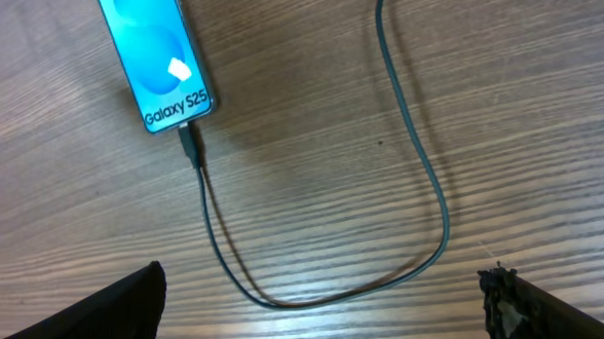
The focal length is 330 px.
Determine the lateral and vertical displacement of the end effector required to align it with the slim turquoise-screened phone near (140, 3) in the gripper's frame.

left by 14.1 cm and up by 7.6 cm

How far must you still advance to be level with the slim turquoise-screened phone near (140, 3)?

20.3 cm

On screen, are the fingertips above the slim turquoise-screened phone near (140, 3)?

no

